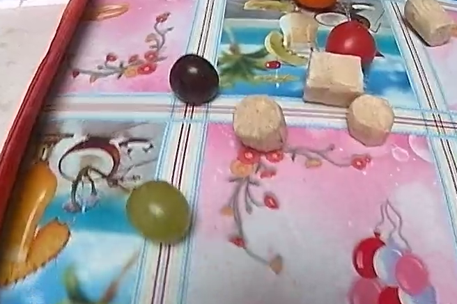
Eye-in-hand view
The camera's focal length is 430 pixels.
How wide must the gripper open to fit around the green grape? (Unit: cm) Tell me briefly. -> About 2.6 cm across.
How far into the scene is the small red tomato at (351, 39), counting from the camera? (Unit: cm) Tell me briefly. -> Approximately 23.0 cm.
Distance of the small red tomato at (351, 39) relative to the green grape at (158, 211)? (Unit: cm) Tell me briefly. -> Roughly 14.9 cm in a straight line.
